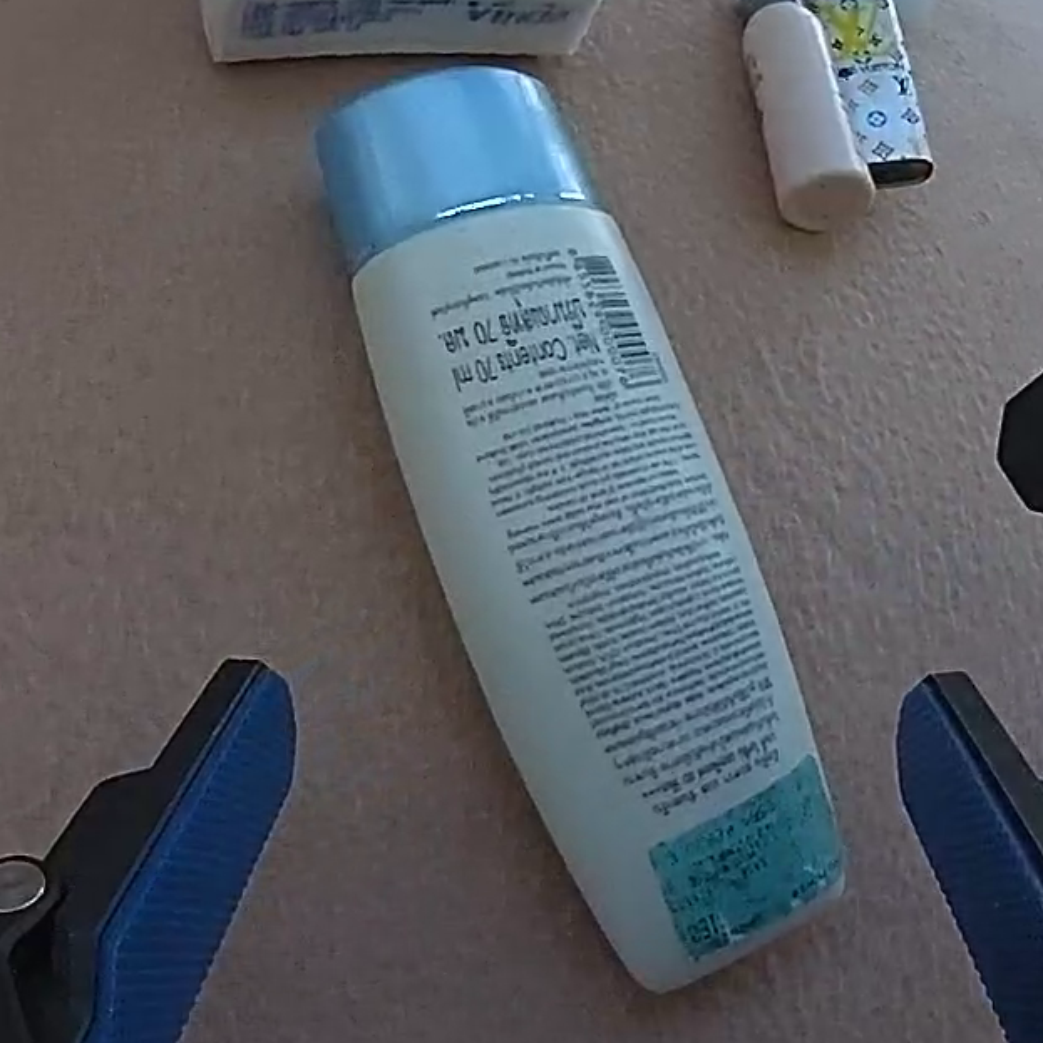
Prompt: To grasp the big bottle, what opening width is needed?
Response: Around 4.5 centimeters

